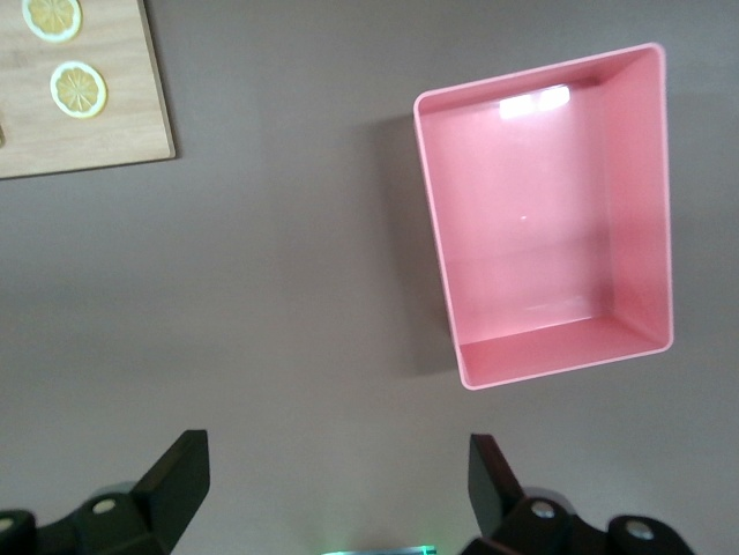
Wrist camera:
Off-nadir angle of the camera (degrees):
14
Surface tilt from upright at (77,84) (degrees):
89
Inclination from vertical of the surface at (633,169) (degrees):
2
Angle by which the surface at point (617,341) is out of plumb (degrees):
3
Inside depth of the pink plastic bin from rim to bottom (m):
0.098
